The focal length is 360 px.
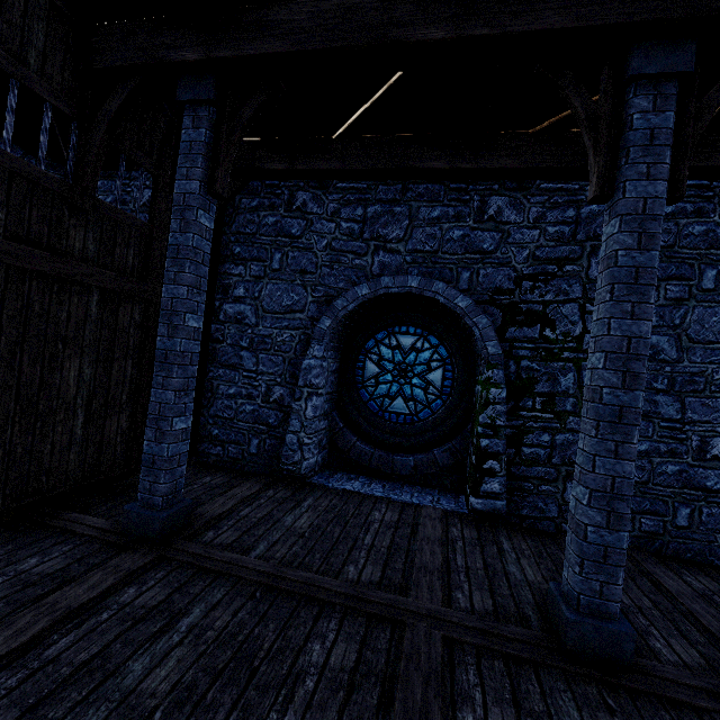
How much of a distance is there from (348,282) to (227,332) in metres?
2.60

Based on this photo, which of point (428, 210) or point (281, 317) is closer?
point (428, 210)

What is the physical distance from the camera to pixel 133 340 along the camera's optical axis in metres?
5.43

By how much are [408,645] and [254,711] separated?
1292mm

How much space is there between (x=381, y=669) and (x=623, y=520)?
7.75 ft

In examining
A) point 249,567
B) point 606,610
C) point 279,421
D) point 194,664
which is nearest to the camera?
point 194,664

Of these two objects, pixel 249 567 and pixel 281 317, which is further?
pixel 281 317

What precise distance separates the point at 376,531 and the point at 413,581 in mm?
1197

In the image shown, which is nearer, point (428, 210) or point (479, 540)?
point (479, 540)

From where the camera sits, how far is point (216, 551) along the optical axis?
404 cm

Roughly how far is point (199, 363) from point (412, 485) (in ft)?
15.7

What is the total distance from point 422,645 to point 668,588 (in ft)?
11.5

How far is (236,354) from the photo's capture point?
706 cm

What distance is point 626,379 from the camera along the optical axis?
3139 mm

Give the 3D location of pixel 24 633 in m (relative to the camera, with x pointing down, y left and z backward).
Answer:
(2.05, 2.52, -2.70)

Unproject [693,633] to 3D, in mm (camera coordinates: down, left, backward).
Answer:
(2758, -3359, -3625)

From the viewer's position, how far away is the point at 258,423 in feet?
22.7

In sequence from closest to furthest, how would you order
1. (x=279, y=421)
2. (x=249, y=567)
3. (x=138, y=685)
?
1. (x=138, y=685)
2. (x=249, y=567)
3. (x=279, y=421)

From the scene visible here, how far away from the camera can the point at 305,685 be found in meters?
2.58

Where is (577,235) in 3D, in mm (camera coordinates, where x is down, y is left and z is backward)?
(-2000, -3503, -5793)

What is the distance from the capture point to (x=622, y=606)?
155 inches

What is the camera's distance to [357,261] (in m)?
6.59

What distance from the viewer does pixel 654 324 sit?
18.1ft
